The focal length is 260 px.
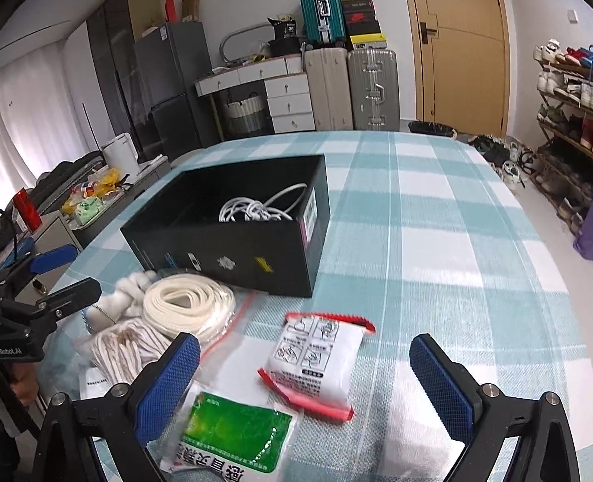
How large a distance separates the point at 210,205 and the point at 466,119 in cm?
248.0

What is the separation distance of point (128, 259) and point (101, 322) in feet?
0.505

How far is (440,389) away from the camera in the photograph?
70mm

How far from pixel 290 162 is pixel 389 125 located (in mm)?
1768

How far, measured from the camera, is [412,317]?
0.554 ft

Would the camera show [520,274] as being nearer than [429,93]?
Yes

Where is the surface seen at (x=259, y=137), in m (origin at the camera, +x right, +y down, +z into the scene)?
(-0.098, -0.272, 0.632)

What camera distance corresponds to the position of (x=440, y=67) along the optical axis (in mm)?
1573

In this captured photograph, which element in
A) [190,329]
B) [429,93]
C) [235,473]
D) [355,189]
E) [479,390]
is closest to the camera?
[479,390]

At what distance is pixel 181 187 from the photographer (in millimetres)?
280

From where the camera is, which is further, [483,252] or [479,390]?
[483,252]

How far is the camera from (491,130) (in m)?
1.739

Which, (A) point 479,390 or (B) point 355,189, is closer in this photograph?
(A) point 479,390

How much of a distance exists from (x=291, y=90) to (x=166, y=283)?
194.0 centimetres

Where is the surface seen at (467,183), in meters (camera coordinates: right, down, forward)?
(0.251, -0.092, 0.312)

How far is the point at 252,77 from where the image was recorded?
1.703 m

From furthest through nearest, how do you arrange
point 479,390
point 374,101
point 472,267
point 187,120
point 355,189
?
point 187,120
point 374,101
point 355,189
point 472,267
point 479,390

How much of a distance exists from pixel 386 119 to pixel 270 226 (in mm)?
1855

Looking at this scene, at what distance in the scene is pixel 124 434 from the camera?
4.1 cm

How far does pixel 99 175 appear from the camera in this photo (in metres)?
1.010

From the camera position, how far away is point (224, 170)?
27.2 centimetres

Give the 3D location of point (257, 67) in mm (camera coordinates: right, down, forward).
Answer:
(-308, -1355, 1638)

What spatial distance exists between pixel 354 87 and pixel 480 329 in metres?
1.877
